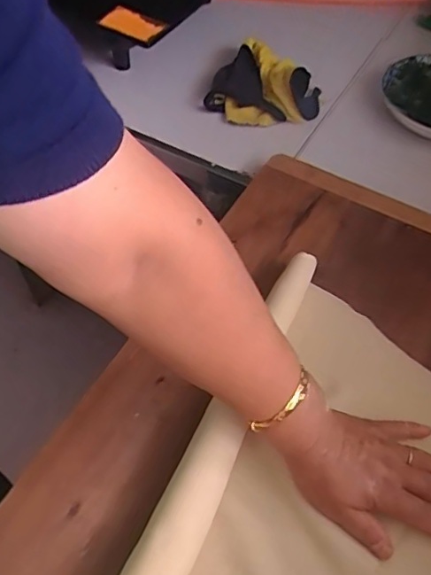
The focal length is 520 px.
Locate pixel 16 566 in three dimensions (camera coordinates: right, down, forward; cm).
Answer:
(-14.9, 20.8, 37.8)

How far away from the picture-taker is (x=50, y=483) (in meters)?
0.418

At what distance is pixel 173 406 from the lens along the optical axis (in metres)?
0.456

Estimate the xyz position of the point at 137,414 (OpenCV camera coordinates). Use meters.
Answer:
(-0.067, 0.110, 0.447)

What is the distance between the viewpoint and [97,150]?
23.4 centimetres

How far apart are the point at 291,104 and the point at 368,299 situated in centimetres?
33.4

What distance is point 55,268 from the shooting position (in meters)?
0.272

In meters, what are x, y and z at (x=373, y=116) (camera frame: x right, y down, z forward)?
(0.216, -0.232, 0.731)

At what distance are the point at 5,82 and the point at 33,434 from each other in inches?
56.93

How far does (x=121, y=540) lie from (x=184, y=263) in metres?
0.239

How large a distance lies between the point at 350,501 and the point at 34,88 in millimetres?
336

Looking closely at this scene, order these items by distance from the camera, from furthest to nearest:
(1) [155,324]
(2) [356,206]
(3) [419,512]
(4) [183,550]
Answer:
(2) [356,206] > (3) [419,512] > (4) [183,550] > (1) [155,324]

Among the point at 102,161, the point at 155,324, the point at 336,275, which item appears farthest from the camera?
the point at 336,275

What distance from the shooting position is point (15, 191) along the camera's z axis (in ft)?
0.710

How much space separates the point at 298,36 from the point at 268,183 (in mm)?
388

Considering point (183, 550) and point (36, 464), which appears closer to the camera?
point (183, 550)

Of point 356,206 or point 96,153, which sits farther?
point 356,206

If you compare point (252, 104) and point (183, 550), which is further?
point (252, 104)

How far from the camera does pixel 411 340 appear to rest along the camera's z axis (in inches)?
19.69

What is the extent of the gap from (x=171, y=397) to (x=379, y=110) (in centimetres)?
50.3

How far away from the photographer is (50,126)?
0.703 ft

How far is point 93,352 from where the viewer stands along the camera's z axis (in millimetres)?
1330

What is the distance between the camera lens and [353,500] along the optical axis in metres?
0.377
